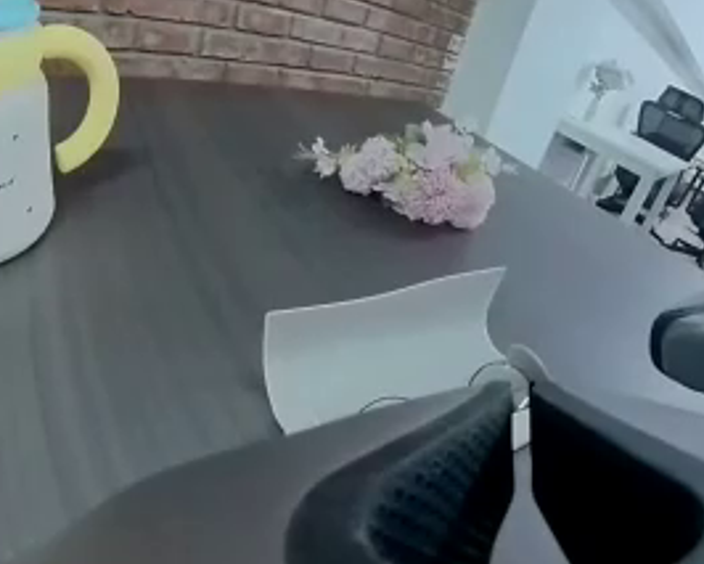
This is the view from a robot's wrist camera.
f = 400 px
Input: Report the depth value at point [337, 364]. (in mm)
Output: Its depth is about 256 mm.
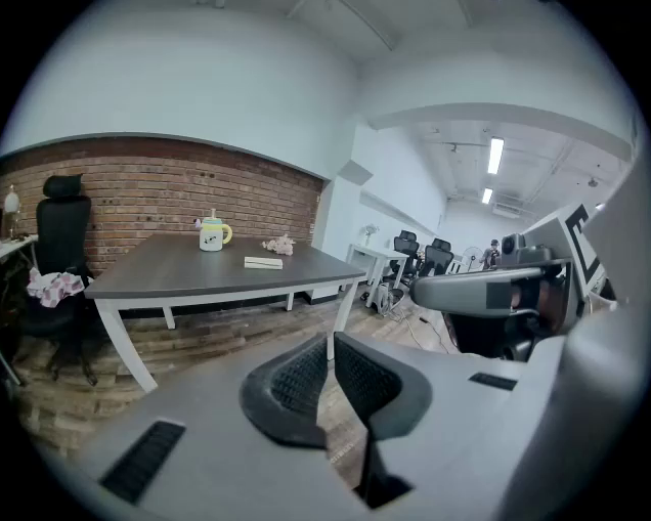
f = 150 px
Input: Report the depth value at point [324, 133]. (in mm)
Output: Its depth is about 1248 mm.
